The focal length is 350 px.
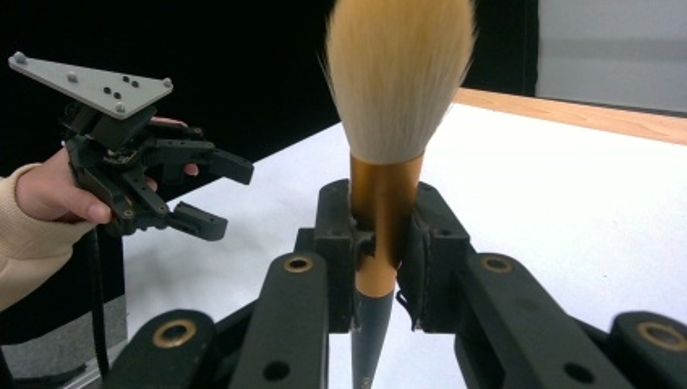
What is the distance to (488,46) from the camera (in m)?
1.283

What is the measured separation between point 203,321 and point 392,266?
0.054m

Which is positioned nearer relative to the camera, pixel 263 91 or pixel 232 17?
pixel 232 17

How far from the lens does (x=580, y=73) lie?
5.029 feet

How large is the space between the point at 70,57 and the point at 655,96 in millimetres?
1945

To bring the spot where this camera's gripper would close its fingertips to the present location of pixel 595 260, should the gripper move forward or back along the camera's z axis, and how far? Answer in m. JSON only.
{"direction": "forward", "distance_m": 0.135}

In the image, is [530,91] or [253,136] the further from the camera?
[530,91]

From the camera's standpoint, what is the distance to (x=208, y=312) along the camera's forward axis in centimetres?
30.3

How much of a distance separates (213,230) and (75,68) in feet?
0.474

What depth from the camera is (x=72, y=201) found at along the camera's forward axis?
0.258 metres

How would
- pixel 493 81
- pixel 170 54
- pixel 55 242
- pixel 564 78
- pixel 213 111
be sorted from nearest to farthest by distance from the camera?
pixel 55 242 < pixel 170 54 < pixel 213 111 < pixel 493 81 < pixel 564 78

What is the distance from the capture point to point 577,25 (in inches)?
56.92

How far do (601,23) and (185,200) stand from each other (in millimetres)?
1673

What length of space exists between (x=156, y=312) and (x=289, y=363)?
1.065ft

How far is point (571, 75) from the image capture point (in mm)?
1570

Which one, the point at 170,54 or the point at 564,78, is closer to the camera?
the point at 170,54

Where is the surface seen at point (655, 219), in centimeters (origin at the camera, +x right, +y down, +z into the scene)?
(23.4, 1.9, 26.2)

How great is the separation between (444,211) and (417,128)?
2.4 cm

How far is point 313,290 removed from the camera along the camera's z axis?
65 millimetres

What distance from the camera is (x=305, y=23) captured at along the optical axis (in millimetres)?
1137

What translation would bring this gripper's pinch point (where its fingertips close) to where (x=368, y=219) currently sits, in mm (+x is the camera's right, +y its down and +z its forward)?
(-2, 0, -21)

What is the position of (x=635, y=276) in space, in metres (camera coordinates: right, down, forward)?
(0.192, 0.054, 0.229)

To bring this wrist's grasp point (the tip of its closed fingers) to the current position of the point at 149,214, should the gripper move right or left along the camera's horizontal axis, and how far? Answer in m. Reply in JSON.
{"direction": "left", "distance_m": 0.149}

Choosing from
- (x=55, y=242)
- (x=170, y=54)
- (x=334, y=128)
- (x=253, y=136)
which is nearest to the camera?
(x=55, y=242)

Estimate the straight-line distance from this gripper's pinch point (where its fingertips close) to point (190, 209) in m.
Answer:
0.195

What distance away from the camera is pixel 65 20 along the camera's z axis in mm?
819

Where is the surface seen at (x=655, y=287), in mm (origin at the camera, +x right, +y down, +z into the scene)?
(196, 59, 220)
